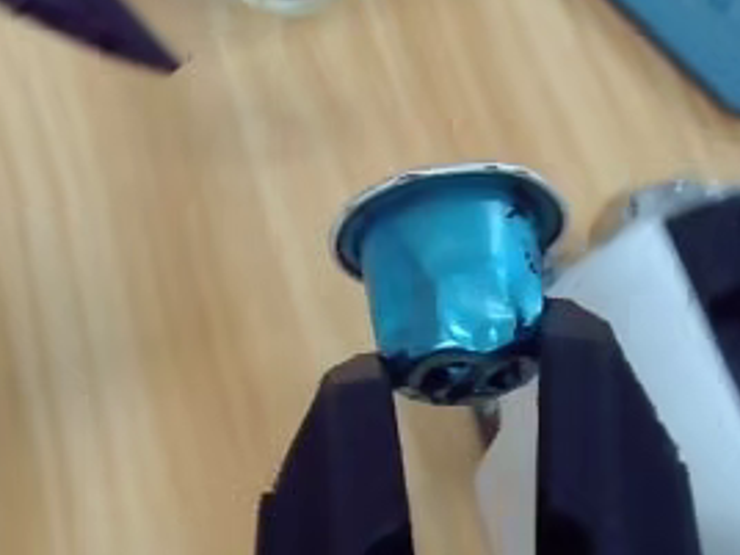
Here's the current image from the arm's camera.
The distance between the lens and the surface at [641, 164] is 47.1 centimetres.
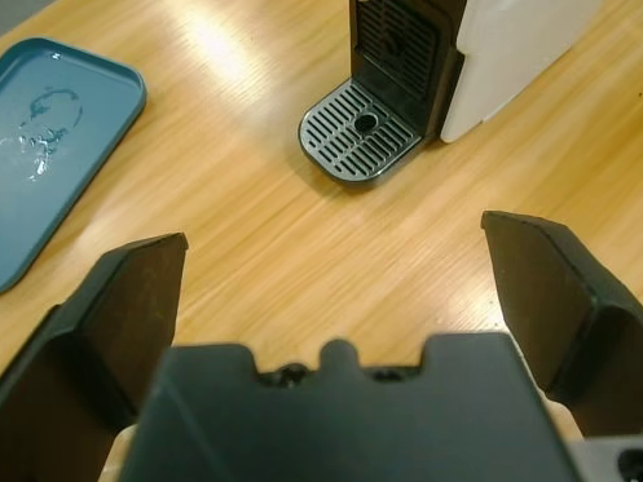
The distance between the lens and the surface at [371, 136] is 30.8 centimetres.
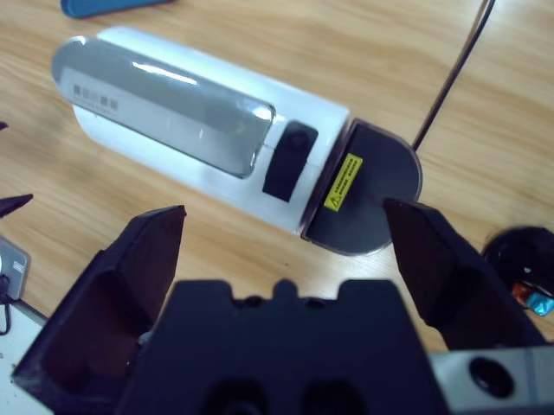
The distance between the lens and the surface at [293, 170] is 15.7 centimetres.
